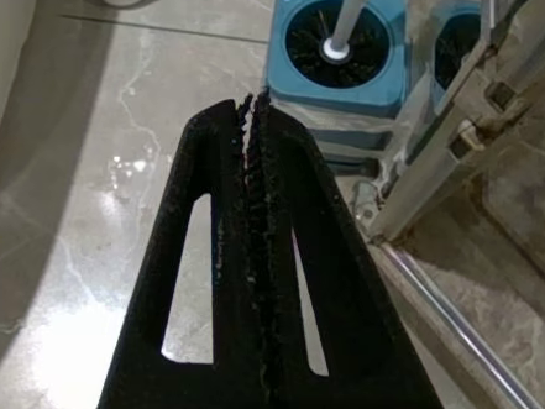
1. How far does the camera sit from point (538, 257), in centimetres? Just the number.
73.2
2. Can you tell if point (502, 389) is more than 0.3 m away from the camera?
Yes.
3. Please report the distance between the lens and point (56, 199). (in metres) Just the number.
0.725
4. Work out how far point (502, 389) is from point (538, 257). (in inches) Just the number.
5.1
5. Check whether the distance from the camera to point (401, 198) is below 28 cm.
No.
